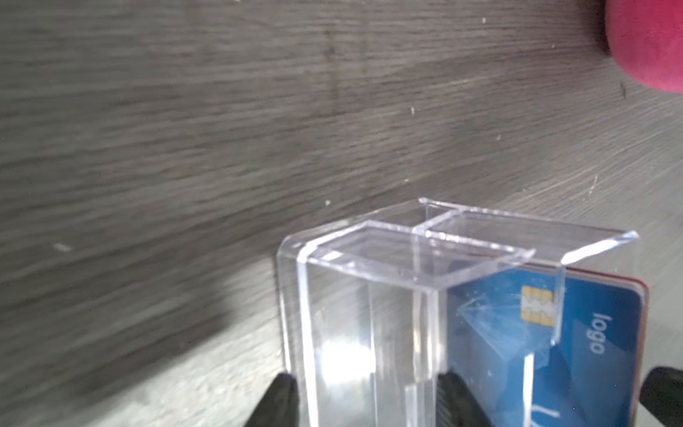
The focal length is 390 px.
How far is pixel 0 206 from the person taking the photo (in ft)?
0.269

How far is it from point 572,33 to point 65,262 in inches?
9.02

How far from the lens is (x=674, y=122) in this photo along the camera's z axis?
0.970 feet

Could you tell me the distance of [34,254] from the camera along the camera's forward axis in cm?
8.7

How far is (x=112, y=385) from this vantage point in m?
0.101

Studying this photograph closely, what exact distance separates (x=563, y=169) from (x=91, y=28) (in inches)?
8.52

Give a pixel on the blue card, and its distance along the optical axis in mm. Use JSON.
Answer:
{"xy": [575, 387], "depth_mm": 112}

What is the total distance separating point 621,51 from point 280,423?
0.224 meters

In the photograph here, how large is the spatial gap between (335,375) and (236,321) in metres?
0.039

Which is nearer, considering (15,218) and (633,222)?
(15,218)

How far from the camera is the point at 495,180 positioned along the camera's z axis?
17.3cm

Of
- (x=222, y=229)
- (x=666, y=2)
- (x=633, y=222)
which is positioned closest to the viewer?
(x=222, y=229)

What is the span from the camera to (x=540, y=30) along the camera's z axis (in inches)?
6.78

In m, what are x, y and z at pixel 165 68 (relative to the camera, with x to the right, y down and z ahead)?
(-0.042, -0.033, 0.092)

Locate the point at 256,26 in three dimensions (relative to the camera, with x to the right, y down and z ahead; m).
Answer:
(-0.023, -0.047, 0.101)

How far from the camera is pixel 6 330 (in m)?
0.087

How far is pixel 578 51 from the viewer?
0.637ft
